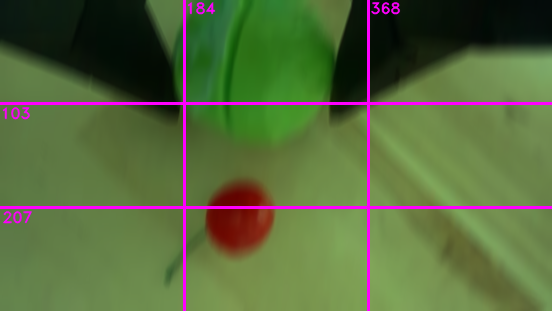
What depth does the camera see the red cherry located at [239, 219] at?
9.5 centimetres.

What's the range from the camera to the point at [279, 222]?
11.7 centimetres.

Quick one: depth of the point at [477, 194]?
11.7 centimetres.

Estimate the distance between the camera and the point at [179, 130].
11.7 centimetres.

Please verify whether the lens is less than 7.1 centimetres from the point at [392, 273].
No.

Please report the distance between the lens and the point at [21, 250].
11.8 centimetres.

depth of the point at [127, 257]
11.7 centimetres.

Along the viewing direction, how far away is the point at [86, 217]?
11.8 centimetres.

